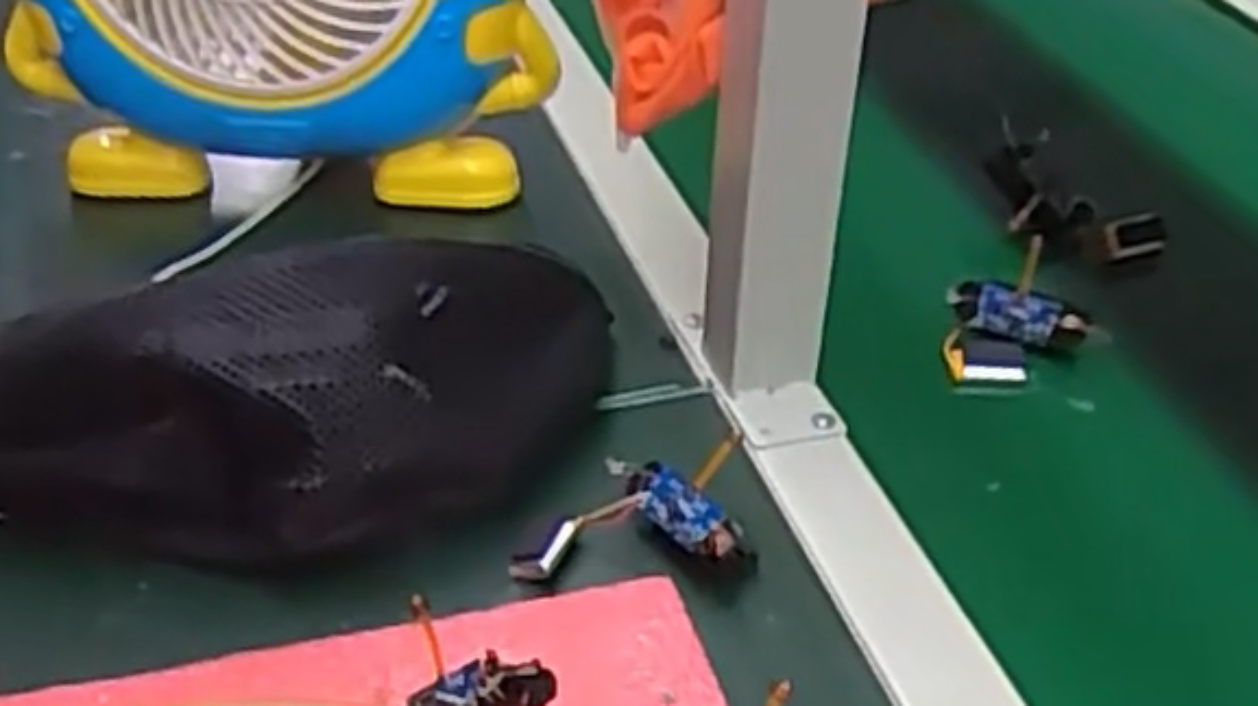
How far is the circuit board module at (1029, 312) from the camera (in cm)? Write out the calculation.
Edge pixels: (951, 292), (1087, 340)
Real size ≈ 6.3 cm
Size in pixels = sqrt((1087 - 951)^2 + (340 - 292)^2) = 144 px
Focal length ≈ 1430 px
Depth = focal length * real size / size in pixels = 1430 * 6.3 / 144 = 62.6 cm
